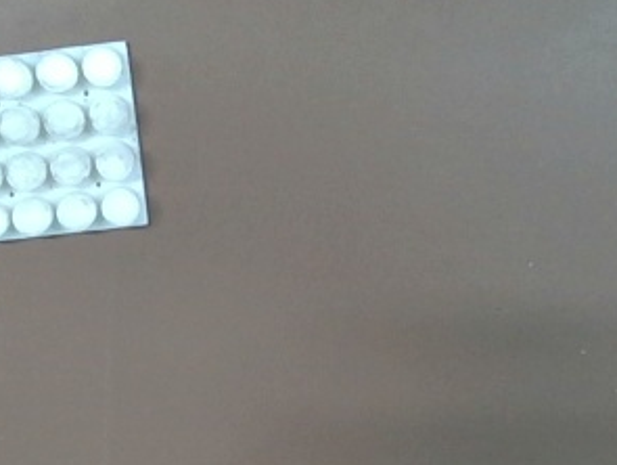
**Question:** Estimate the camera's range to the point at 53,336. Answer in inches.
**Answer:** 22.9

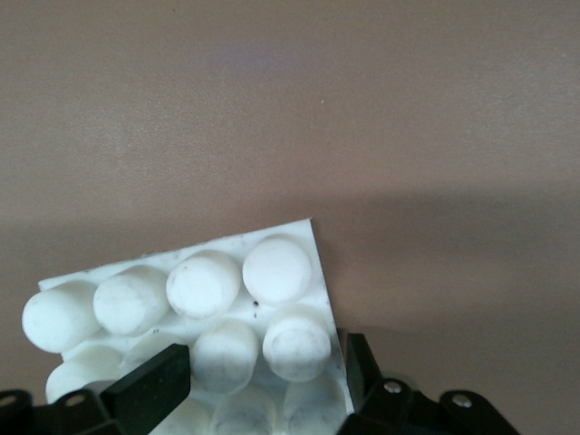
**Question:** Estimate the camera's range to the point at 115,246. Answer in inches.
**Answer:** 6.3

